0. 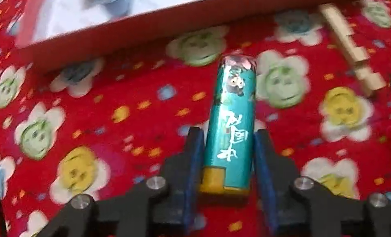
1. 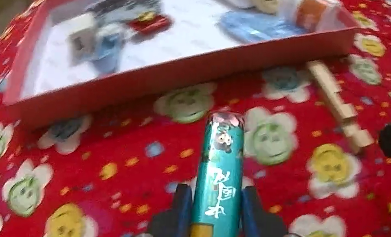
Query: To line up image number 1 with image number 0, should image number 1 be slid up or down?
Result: Up.
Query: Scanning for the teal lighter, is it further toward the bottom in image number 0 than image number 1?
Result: No.
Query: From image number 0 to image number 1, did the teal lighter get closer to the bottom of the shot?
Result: Yes.
